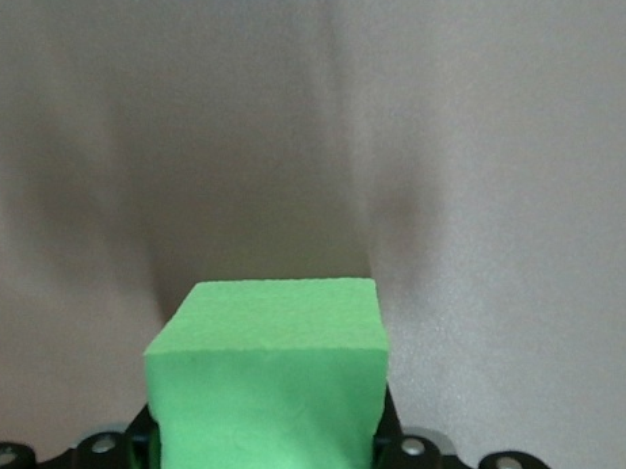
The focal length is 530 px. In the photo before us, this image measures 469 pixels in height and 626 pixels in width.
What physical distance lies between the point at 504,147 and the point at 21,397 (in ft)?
0.635

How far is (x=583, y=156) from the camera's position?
16.6cm

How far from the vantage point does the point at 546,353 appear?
0.604ft

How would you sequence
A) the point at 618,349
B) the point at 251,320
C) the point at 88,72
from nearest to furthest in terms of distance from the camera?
the point at 251,320, the point at 88,72, the point at 618,349

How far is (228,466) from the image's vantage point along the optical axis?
0.122 metres

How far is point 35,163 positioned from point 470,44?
144mm

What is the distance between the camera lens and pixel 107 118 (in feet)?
0.547

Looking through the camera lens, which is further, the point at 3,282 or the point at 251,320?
the point at 3,282

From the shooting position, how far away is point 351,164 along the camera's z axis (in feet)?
0.553

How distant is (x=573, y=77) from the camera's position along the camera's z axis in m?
0.160

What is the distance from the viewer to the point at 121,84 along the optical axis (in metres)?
0.164

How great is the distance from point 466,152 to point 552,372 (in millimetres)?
85

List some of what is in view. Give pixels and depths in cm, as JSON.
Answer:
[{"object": "green block", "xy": [268, 411], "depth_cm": 12.0}]

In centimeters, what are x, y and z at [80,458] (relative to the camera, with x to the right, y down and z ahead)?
(-4.8, 4.7, 10.9)

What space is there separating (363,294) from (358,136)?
50mm

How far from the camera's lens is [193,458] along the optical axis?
0.122 meters

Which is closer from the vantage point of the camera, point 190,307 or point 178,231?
point 190,307

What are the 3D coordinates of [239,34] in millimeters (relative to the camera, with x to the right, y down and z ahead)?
(-23, -61, 159)
